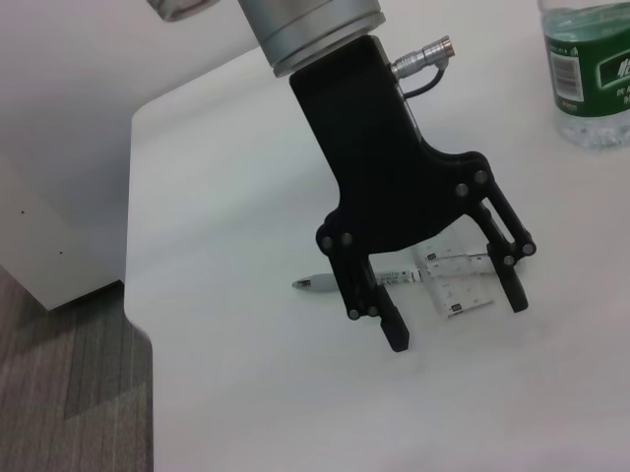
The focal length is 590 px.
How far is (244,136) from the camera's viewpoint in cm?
60.3

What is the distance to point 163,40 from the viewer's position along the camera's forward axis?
0.732m

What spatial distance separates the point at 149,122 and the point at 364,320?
468mm

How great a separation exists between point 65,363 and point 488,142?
5.242 ft

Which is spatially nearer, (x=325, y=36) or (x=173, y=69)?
(x=325, y=36)

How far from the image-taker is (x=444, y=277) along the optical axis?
36.5 centimetres

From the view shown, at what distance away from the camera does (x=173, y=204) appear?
22.00 inches

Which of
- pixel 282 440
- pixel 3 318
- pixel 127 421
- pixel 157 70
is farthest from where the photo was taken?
pixel 3 318

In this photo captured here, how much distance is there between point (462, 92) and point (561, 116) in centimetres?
12.5

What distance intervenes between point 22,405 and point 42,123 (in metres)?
1.200

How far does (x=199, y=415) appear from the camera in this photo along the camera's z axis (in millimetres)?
362

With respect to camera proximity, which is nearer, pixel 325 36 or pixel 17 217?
pixel 325 36

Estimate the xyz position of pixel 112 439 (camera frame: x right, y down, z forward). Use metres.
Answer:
(-0.502, 0.484, 1.446)

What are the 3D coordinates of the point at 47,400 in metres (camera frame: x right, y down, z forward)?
(-0.743, 0.443, 1.633)

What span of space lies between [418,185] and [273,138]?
1.163ft

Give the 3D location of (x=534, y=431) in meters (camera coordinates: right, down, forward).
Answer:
(0.098, 0.089, 0.278)

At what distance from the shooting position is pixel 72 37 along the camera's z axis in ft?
2.293

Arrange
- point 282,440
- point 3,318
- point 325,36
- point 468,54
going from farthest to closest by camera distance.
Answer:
point 3,318 → point 468,54 → point 282,440 → point 325,36

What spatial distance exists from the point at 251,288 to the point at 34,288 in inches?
62.51

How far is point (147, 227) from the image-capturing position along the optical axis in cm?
54.6

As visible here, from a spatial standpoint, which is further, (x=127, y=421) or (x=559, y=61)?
(x=127, y=421)

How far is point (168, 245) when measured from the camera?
0.511 m

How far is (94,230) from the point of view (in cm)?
85.3
